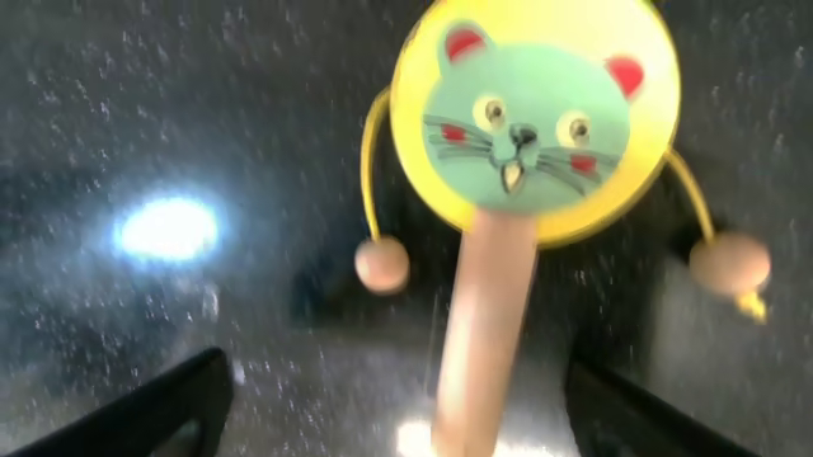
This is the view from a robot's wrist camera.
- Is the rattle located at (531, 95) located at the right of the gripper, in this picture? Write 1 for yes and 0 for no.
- 1
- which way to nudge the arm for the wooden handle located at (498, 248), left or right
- right
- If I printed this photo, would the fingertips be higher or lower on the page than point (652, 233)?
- lower
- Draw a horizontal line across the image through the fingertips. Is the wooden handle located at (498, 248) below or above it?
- above
